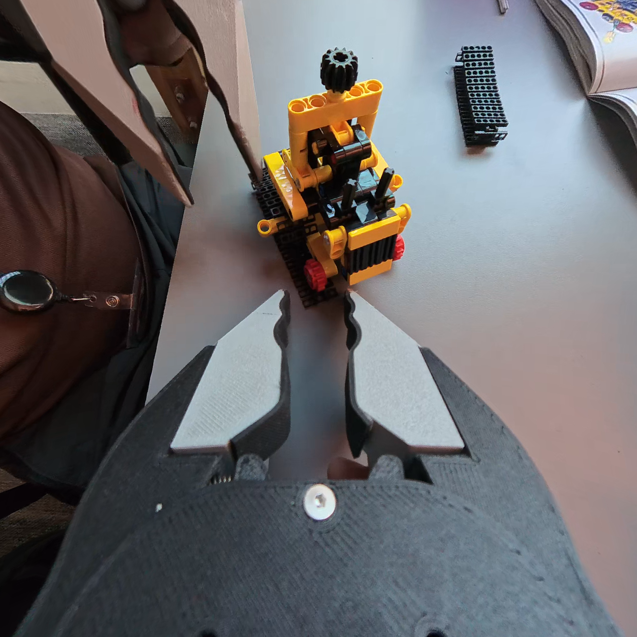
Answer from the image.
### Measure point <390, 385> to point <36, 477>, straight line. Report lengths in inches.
It comes to 13.4 inches.

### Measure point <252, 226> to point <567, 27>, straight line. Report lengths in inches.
It comes to 10.8 inches.

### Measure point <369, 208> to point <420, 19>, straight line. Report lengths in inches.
It comes to 8.7 inches.

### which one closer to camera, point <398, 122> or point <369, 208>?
Point <369, 208> sits closer.

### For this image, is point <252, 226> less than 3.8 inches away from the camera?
no

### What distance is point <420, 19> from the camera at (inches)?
Roughly 8.4 inches.

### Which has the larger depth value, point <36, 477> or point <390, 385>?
Point <36, 477> lies farther out.

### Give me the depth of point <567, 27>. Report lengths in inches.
That's 7.7 inches.

